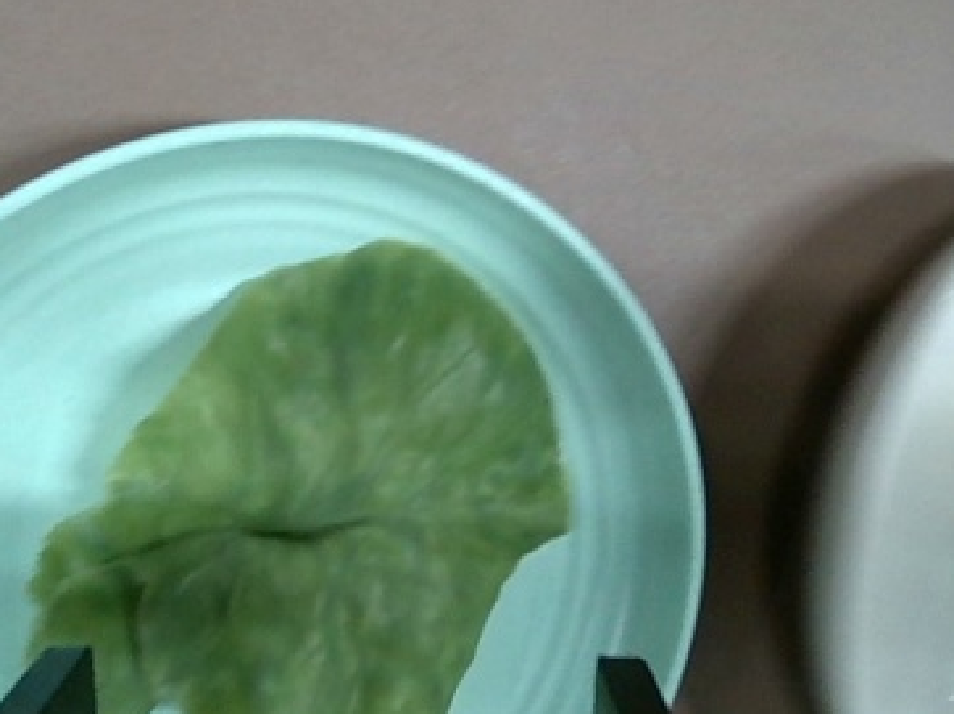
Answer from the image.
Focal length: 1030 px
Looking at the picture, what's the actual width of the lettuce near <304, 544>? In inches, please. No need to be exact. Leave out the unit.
4
